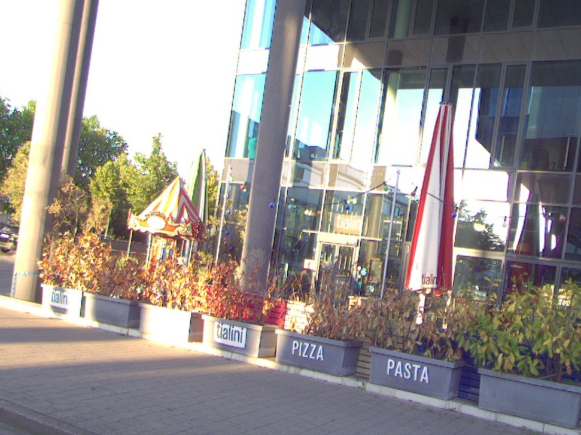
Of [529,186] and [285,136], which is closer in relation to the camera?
[285,136]

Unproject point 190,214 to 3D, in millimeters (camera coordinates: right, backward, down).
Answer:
(-2027, -12141, -32)

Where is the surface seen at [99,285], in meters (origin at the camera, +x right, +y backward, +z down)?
(-3.03, -9.45, 1.05)

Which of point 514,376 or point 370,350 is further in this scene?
point 370,350

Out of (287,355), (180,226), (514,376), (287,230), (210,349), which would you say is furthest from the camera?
(287,230)

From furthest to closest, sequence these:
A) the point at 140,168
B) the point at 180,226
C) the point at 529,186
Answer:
the point at 140,168, the point at 529,186, the point at 180,226

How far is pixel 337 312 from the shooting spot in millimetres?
7462

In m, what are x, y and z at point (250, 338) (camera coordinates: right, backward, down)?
(-0.52, -7.68, 1.54)

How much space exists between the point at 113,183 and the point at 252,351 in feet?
135

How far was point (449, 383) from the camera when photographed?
6.25m

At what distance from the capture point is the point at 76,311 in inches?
381

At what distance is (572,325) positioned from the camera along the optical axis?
5.89 meters

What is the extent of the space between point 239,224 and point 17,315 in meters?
5.02

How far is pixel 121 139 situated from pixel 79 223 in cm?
7008

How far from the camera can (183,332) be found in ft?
27.4

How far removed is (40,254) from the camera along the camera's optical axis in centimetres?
1172

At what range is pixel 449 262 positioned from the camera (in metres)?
10.4

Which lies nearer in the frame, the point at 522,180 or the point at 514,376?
the point at 514,376

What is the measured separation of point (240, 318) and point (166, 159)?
25439mm

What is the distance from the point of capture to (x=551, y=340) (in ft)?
19.0

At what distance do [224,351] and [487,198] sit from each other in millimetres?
9432

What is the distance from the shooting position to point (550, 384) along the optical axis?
5.69 metres

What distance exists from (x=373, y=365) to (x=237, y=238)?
6964mm
